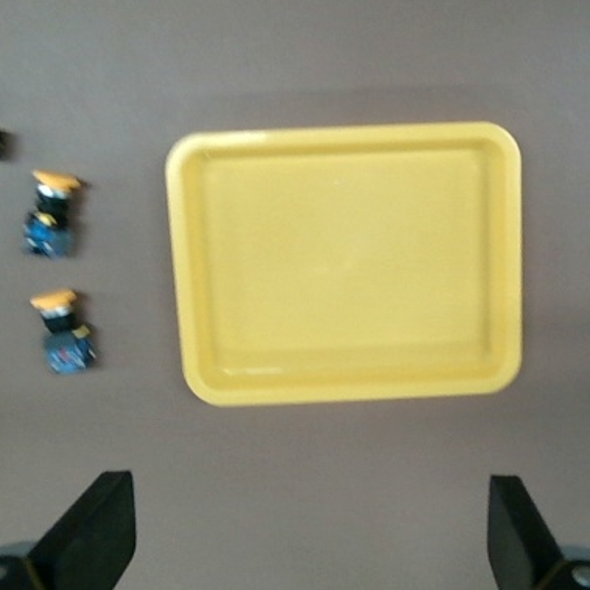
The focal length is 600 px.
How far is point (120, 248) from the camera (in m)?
0.60
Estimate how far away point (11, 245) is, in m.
0.60
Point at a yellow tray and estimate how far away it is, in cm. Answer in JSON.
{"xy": [346, 259], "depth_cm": 60.8}
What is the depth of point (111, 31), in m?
0.57
